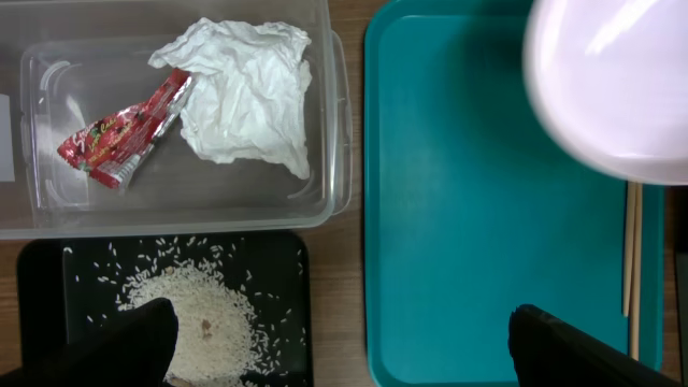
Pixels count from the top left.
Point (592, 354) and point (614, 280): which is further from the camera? point (614, 280)
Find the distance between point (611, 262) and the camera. 36.8 centimeters
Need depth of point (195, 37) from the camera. 29.9 centimeters
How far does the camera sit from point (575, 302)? 36.9 centimeters
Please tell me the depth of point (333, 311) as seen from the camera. 36.7 centimeters
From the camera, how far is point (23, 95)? 34.2 centimeters
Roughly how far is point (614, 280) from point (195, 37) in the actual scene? 47.9 centimeters
